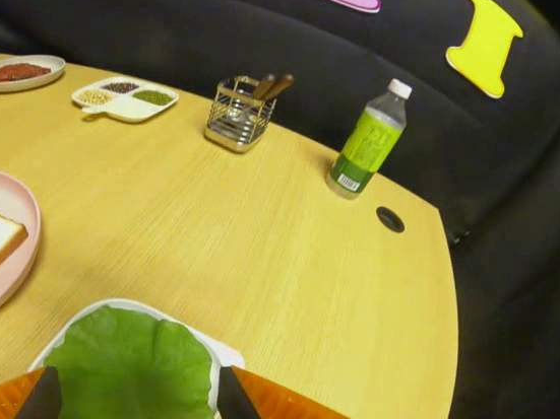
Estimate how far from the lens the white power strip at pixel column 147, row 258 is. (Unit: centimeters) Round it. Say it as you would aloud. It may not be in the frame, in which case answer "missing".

missing

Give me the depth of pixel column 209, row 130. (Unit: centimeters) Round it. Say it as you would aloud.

Forty-eight centimetres

